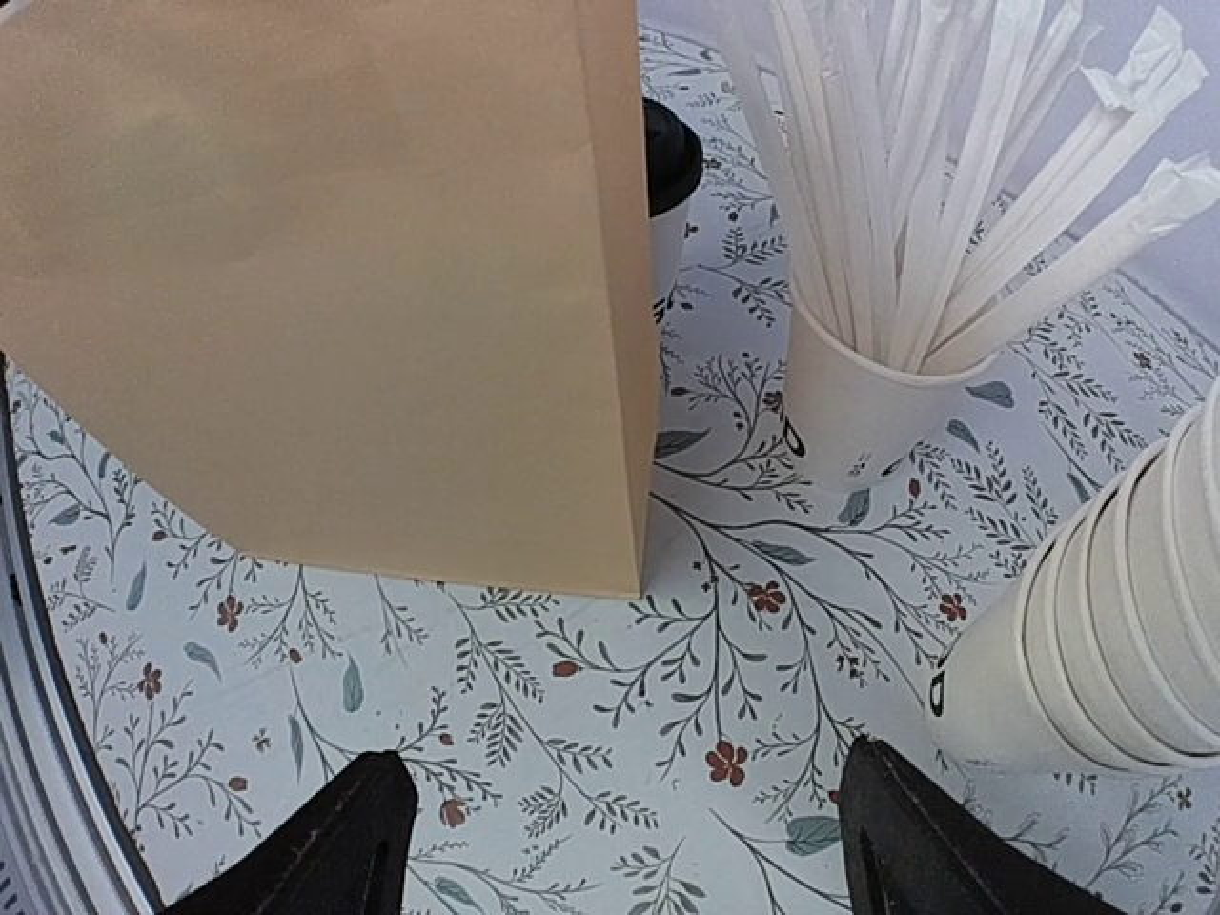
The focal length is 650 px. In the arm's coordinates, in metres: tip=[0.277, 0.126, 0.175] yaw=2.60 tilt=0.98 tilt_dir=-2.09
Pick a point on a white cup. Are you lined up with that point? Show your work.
White cup: at (1137, 675)
Going straight down, the gripper lands at: (639, 797)
Error right in the picture ≈ 0.116 m
Error up in the picture ≈ 0.008 m
Picture right, in the arm's axes = (cos(yaw), sin(yaw)) = (cos(2.60), sin(2.60)) = (-0.857, 0.516)
Picture up, in the arm's axes = (-sin(yaw), cos(yaw)) = (-0.516, -0.857)
Move = error right × picture right + error up × picture up = 0.116 × (-0.857, 0.516) + 0.008 × (-0.516, -0.857) = (-0.104, 0.053) m
New position = tip + move = (0.277, 0.126) + (-0.104, 0.053) = (0.173, 0.179) m
Distance to move = √((-0.104)² + 0.053²) = 0.117 m
Lined up (within 0.02 m)? 0.117 ≥ 0.02, so no
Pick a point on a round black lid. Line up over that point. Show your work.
Round black lid: at (675, 151)
Going straight down, the gripper lands at: (639, 797)
Error right in the picture ≈ 0.026 m
Error up in the picture ≈ 0.240 m
Picture right, in the arm's axes = (cos(yaw), sin(yaw)) = (cos(2.60), sin(2.60)) = (-0.857, 0.516)
Picture up, in the arm's axes = (-sin(yaw), cos(yaw)) = (-0.516, -0.857)
Move = error right × picture right + error up × picture up = 0.026 × (-0.857, 0.516) + 0.240 × (-0.516, -0.857) = (-0.146, -0.192) m
New position = tip + move = (0.277, 0.126) + (-0.146, -0.192) = (0.131, -0.066) m
Distance to move = √((-0.146)² + (-0.192)²) = 0.241 m
Already lined up (within 0.02 m)? 0.241 ≥ 0.02, so no
